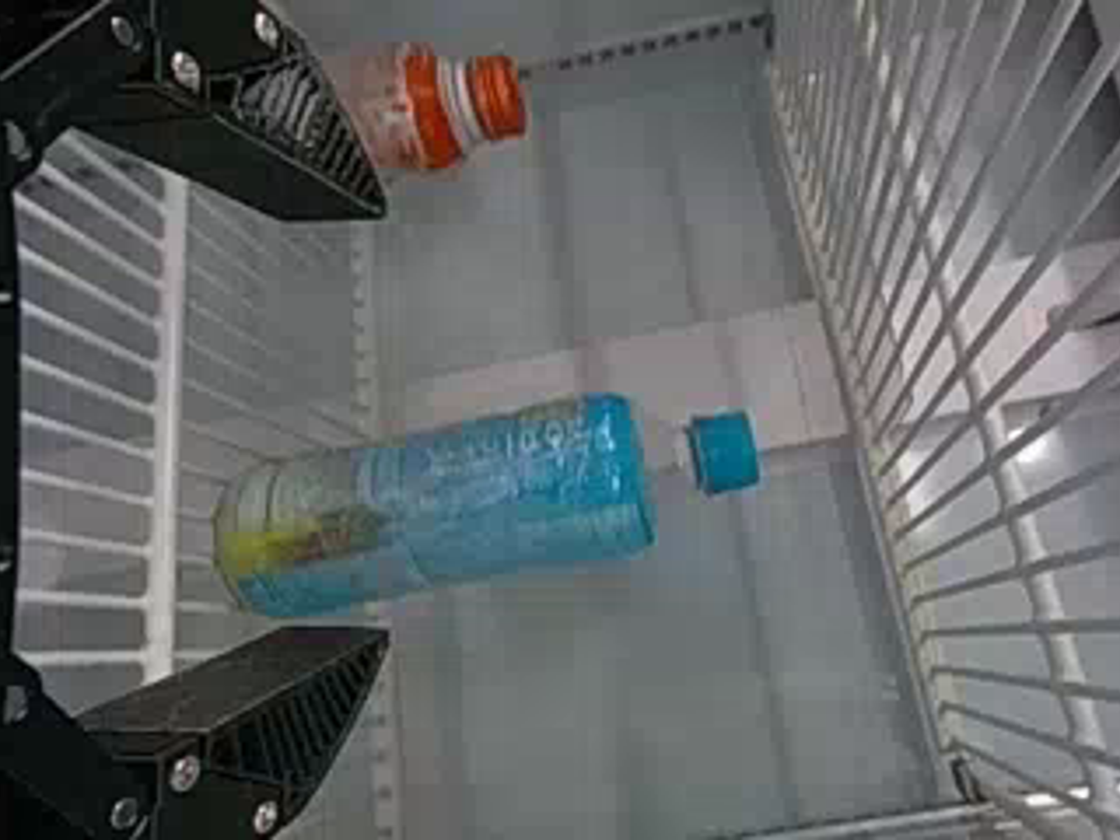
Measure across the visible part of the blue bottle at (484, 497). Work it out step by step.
True size ≈ 20.4 cm
Edges: (218, 548), (755, 447)
Apparent size = √((755 - 218)² + (548 - 447)²) = 546 px
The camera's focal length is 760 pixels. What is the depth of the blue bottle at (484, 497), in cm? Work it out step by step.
Distance = focal length × true size / apparent size = 760 × 20.4 / 546 = 28.4 cm
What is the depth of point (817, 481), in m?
0.432
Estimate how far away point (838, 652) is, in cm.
41.0
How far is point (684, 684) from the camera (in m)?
0.415
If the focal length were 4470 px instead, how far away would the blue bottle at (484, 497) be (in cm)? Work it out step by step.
Distance = focal length × true size / apparent size = 4470 × 20.4 / 546 = 167.0 cm
